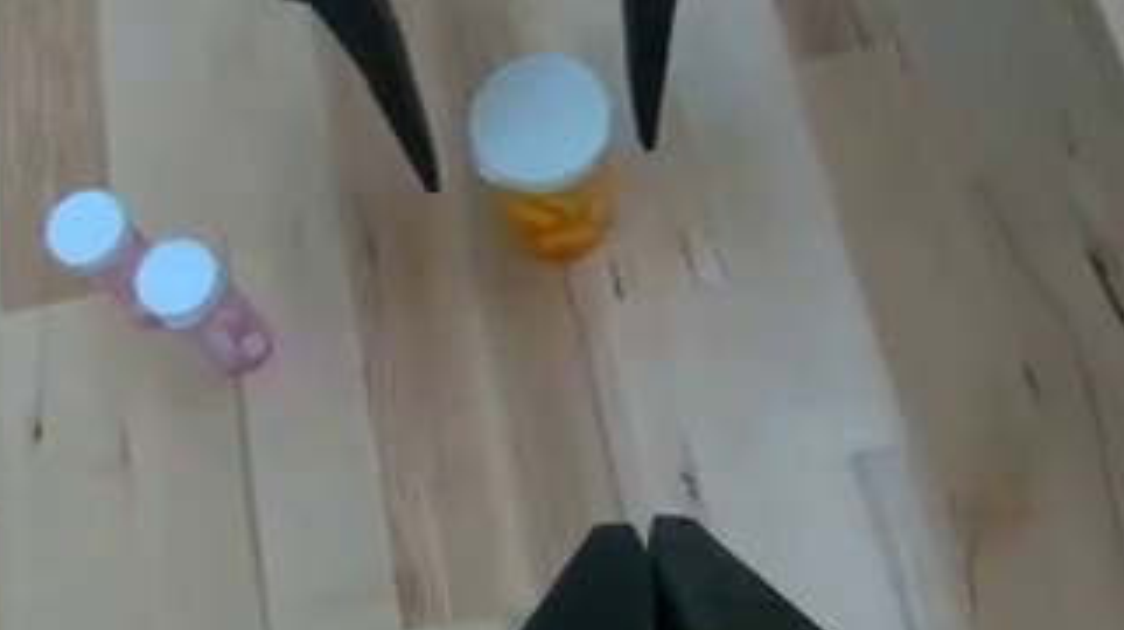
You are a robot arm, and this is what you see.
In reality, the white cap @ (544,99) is 42 mm wide.
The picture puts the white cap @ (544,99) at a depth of 352 mm.
